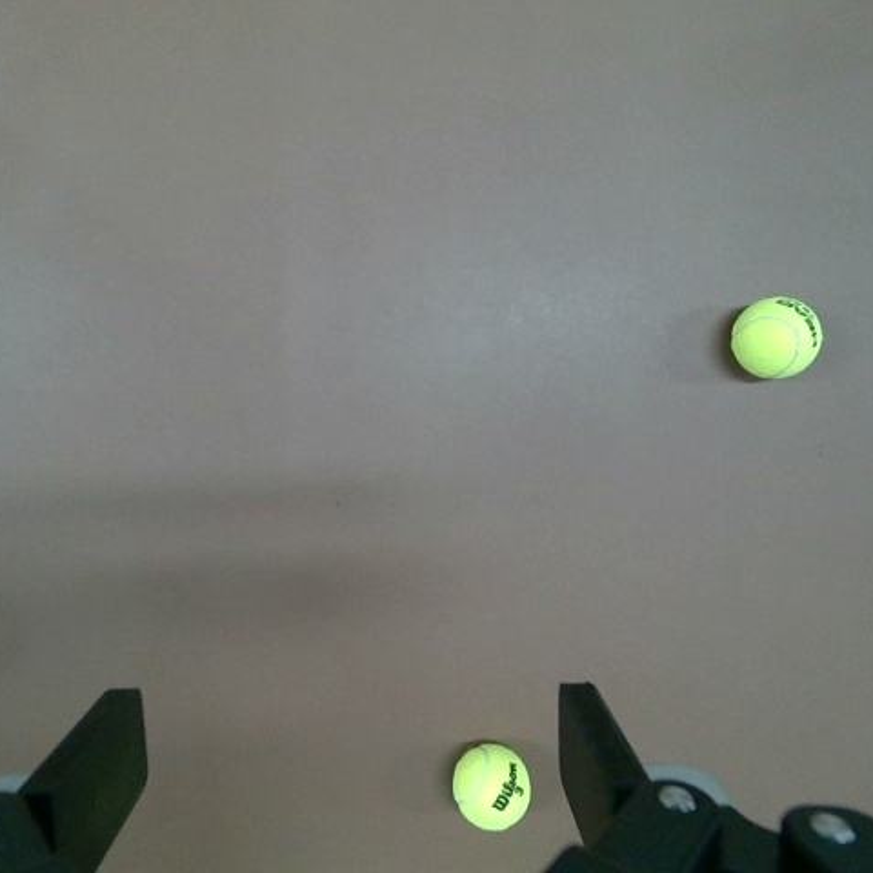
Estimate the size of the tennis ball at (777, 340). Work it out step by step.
True span ≈ 6.4 cm
Edges: (777, 297), (777, 377)
Span in the image = 377 − 297 = 80 px
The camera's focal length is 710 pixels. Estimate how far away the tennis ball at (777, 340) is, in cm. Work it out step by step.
Depth = focal length × true span / span in the image = 710 × 6.4 / 80 = 56.8 cm
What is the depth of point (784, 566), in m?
0.628
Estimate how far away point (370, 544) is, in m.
0.635
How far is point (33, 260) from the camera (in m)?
0.617
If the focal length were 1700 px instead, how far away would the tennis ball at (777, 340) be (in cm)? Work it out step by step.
Depth = focal length × true span / span in the image = 1700 × 6.4 / 80 = 136.0 cm
